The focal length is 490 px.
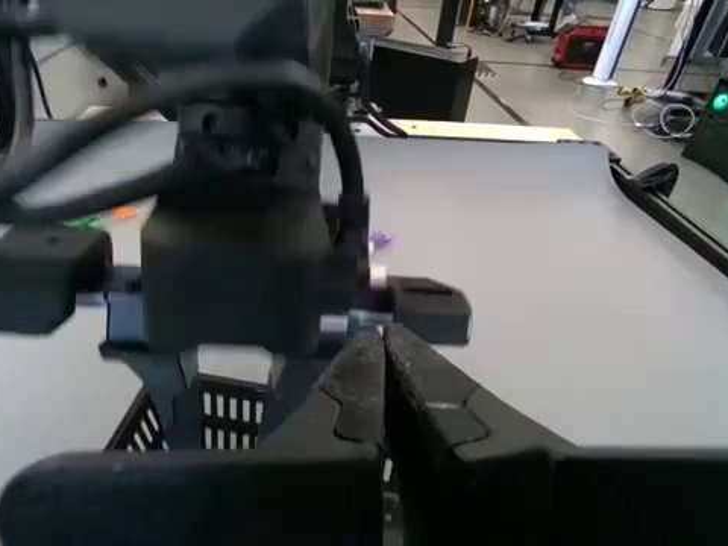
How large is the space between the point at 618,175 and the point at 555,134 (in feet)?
0.462

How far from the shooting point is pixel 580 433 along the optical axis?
0.309 metres

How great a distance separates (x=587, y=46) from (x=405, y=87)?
9.258ft

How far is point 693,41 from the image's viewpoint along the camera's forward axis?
3.484 meters

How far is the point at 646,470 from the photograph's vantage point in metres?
0.036

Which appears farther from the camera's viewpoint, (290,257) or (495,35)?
(495,35)

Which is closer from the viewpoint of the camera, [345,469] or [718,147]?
[345,469]

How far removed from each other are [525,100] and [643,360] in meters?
3.590

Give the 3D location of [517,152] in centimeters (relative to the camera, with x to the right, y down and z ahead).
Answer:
(20.5, -16.2, 67.5)

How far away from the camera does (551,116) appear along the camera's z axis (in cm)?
334.2

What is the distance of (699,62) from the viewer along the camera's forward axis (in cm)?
349.6

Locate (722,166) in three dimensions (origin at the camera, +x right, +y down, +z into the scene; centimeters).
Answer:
(201.0, -60.2, 289.7)

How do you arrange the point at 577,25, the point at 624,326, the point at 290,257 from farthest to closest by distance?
the point at 577,25
the point at 624,326
the point at 290,257

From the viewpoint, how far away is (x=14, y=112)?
1.679 feet

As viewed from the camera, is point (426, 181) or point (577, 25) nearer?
point (426, 181)

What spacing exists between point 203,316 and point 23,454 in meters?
0.207

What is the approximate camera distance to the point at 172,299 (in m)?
0.127

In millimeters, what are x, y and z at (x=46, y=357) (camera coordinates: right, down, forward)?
(-209, 55, 308)

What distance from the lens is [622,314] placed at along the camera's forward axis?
0.410 meters

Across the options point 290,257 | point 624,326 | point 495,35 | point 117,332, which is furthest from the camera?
point 495,35

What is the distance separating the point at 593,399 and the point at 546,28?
5.347m

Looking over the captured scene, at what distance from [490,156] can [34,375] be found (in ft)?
1.830

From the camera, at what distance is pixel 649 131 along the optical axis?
10.899 feet
